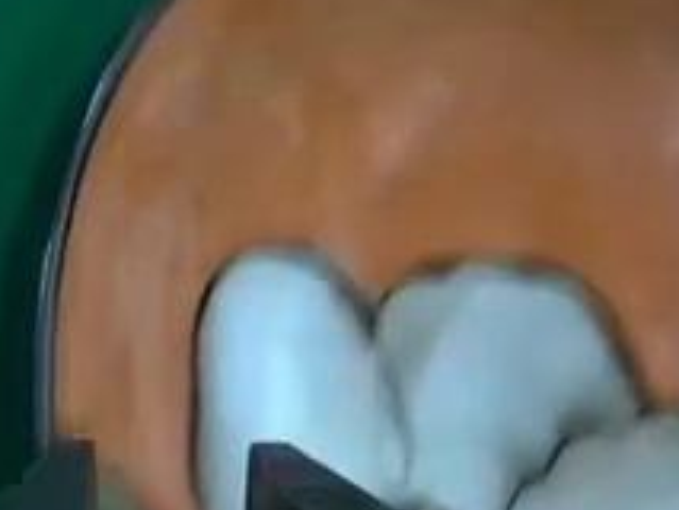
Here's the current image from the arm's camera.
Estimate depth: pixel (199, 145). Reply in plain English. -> From the lens, pixel (199, 145) is about 15.2 cm away.
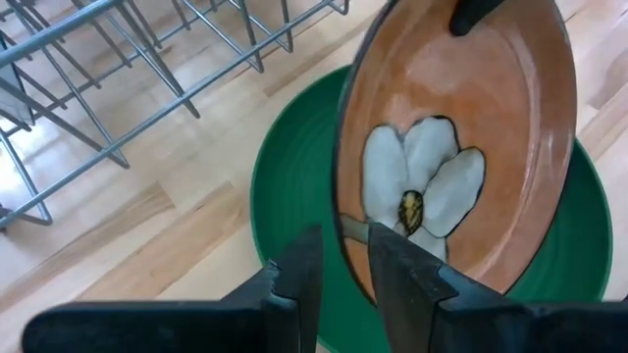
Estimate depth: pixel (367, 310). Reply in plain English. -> From the lens, pixel (367, 310) is about 22.7 cm away.
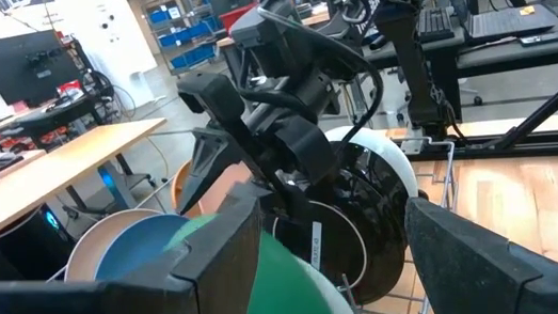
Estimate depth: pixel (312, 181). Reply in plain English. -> From the lens, pixel (312, 181) is about 32.0 cm away.
